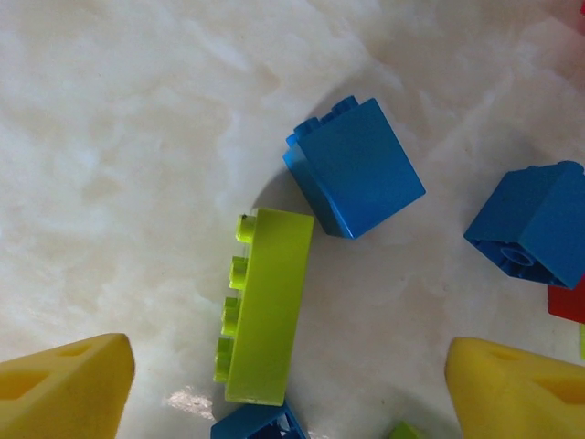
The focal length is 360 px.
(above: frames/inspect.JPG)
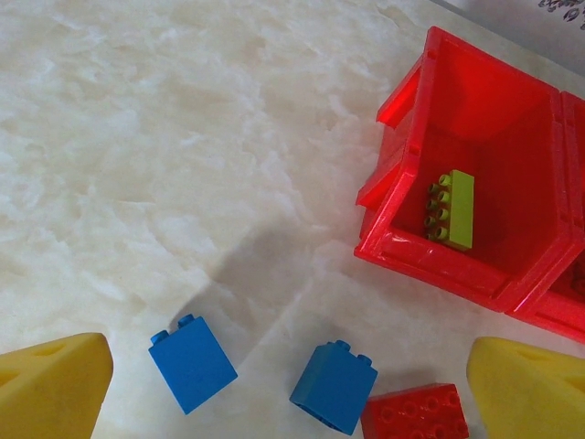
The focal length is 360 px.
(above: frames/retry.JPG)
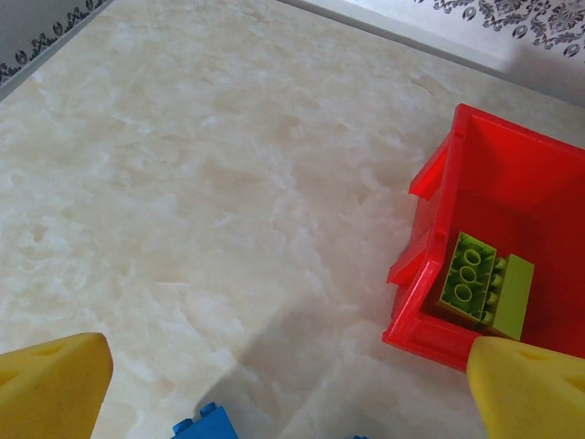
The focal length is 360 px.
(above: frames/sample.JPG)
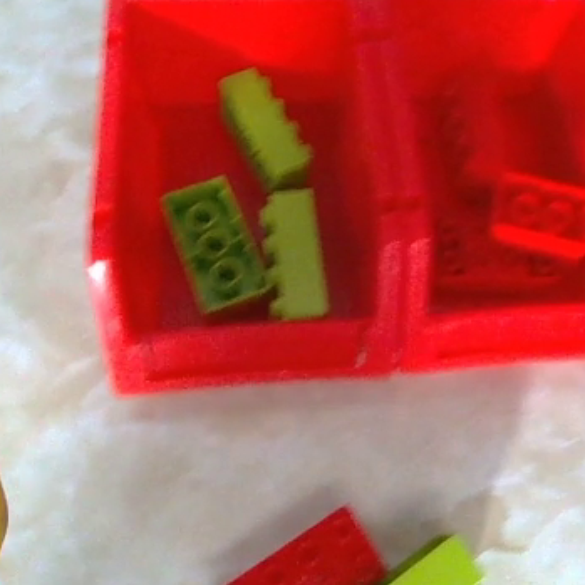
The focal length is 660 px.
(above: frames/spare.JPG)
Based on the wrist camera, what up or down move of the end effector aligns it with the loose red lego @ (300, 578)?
Down 0.156 metres
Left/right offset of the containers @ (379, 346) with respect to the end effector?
Right 0.021 metres
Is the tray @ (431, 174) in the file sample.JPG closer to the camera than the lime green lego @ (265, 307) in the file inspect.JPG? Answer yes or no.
No
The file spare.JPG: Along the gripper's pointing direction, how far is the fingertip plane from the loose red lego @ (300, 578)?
About 0.105 metres
